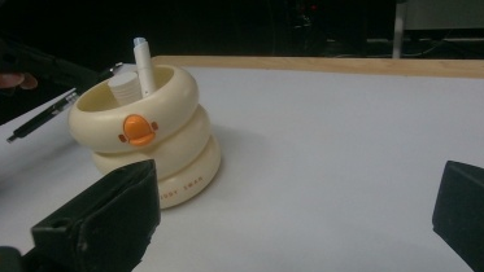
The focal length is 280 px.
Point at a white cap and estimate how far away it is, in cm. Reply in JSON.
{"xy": [125, 83], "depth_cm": 23.2}
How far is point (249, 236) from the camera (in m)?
0.21
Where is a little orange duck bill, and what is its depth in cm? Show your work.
Position in the image: (138, 130)
Edges: (138, 115), (138, 144)
Size in the image = 144 − 115 = 29 px
True size ≈ 1.9 cm
Distance = focal length × true size ÷ size in the image = 280 × 1.9 ÷ 29 = 18.3 cm
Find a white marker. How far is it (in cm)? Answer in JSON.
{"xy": [144, 64], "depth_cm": 21.8}
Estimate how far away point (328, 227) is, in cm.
20.3
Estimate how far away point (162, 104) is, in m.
0.20
